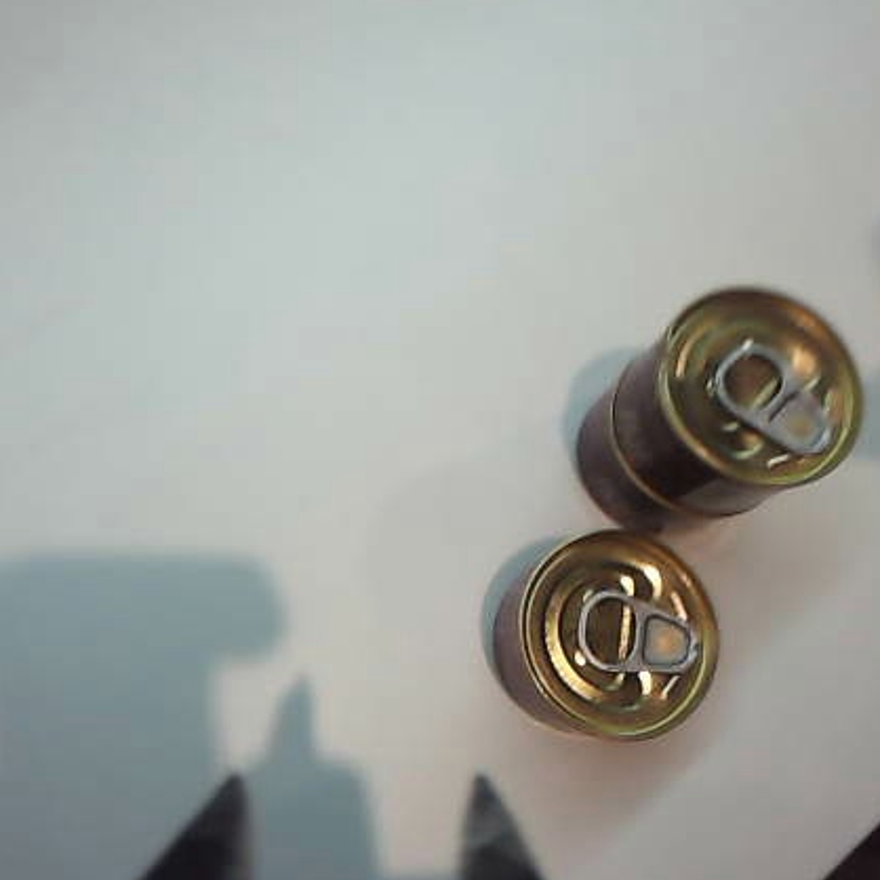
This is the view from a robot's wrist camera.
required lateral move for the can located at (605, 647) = right
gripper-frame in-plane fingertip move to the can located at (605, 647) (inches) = 1.9 right, 3.6 down
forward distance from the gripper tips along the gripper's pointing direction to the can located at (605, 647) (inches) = 5.0
